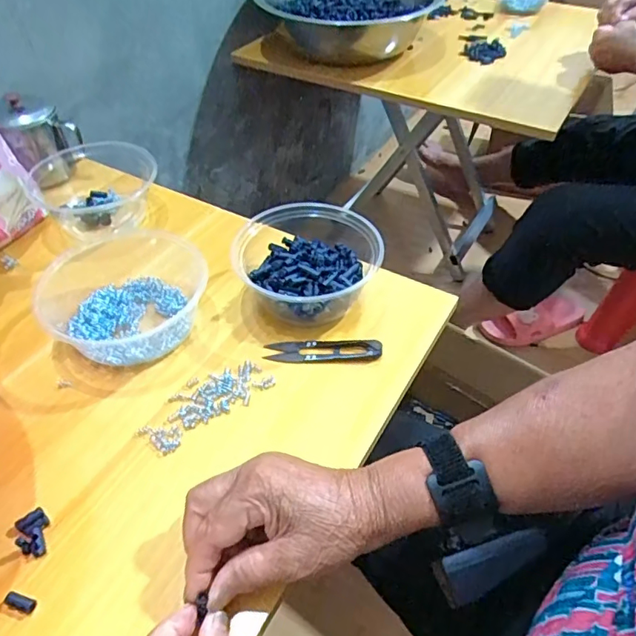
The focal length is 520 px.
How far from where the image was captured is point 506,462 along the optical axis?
0.31 meters

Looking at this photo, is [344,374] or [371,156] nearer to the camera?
[344,374]

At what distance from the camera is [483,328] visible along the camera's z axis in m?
1.11

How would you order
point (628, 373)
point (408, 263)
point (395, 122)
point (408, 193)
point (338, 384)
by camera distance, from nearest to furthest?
point (628, 373), point (338, 384), point (395, 122), point (408, 263), point (408, 193)

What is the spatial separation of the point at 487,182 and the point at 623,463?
1236 mm

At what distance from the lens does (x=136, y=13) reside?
70.8 centimetres

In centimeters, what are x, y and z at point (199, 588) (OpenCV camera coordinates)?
(-7.2, 16.3, 31.3)

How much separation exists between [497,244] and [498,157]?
22.5 centimetres

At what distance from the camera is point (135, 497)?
0.37 meters

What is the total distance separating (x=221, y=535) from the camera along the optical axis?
11.99 inches

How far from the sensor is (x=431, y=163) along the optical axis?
1456mm

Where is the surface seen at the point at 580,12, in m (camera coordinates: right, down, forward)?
(0.564, -0.657, 1.112)

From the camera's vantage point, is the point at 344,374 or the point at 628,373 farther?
the point at 344,374

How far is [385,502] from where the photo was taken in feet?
1.04

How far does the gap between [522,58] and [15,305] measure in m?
0.95

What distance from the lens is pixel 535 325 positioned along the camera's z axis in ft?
3.59

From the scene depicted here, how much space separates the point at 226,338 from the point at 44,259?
236 mm

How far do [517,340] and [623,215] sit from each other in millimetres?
383

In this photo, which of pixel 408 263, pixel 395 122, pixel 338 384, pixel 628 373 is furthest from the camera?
pixel 408 263

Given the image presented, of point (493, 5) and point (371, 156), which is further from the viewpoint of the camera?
point (371, 156)

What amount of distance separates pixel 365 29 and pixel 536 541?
2.429 feet

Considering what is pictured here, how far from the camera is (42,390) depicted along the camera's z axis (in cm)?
43.9

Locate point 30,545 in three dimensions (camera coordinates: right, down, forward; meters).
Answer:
(-0.194, 0.153, 0.348)
